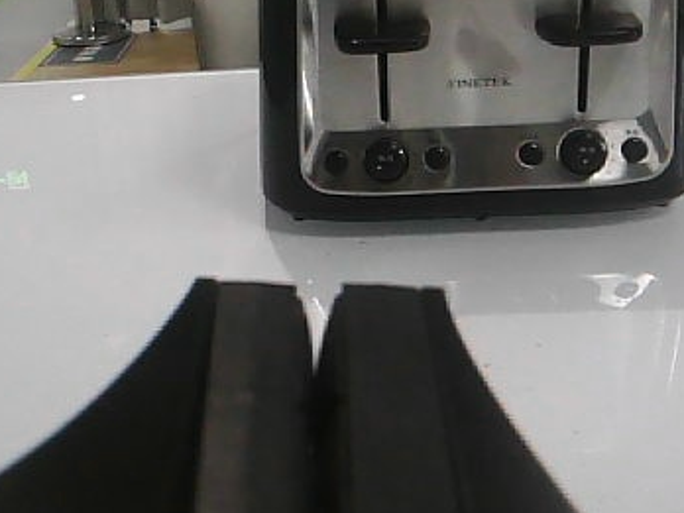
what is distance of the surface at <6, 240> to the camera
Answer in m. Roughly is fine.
0.60 meters
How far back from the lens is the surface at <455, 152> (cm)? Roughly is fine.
57 centimeters
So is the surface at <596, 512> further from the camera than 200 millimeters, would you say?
Yes
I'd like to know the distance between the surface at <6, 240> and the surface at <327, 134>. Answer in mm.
214 millimeters
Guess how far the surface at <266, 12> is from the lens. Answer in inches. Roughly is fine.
21 inches
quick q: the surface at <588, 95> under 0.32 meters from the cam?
No
